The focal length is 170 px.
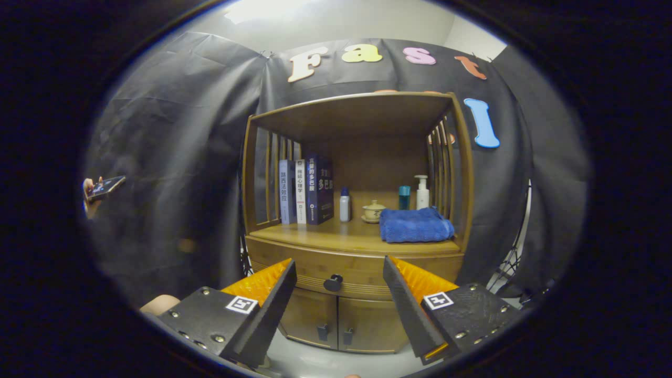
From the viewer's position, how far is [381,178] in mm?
668

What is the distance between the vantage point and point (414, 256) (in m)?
0.303

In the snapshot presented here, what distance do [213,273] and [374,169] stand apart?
941 mm

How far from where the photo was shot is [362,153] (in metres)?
0.684

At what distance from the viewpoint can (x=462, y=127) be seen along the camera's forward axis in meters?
0.264

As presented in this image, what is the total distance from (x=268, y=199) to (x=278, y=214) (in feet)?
0.279

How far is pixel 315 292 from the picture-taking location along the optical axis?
0.361 meters

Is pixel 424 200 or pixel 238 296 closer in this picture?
pixel 238 296

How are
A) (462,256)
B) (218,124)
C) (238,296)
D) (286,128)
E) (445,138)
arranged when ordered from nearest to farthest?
(238,296) → (462,256) → (445,138) → (286,128) → (218,124)

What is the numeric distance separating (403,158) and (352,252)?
0.483 metres

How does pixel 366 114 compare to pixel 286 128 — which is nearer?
pixel 366 114

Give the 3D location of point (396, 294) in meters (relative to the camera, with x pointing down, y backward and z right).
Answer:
(0.082, -0.101, 0.041)

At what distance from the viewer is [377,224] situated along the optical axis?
0.564 m

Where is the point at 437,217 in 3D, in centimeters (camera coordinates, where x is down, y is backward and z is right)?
(6.2, -39.0, 25.1)

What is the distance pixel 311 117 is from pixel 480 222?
2.842ft

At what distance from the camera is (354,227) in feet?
1.759

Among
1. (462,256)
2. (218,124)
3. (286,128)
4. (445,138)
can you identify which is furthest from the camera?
(218,124)

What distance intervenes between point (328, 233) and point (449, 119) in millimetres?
766

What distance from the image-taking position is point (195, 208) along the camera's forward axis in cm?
54.0

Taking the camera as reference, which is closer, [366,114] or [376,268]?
[376,268]

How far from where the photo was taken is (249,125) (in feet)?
1.404

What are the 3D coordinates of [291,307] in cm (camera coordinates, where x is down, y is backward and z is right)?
(37.7, -38.9, -14.3)

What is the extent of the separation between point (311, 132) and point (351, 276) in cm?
54.7
